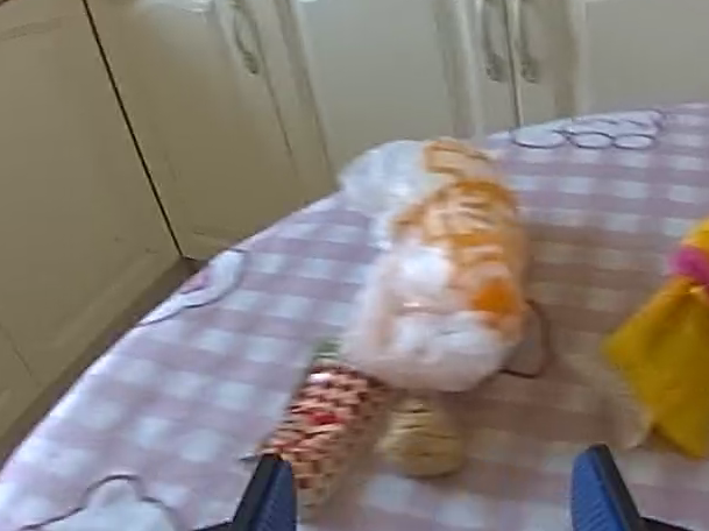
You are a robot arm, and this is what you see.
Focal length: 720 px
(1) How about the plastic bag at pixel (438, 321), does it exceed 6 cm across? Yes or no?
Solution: no
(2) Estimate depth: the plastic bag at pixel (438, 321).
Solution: about 0.207 m
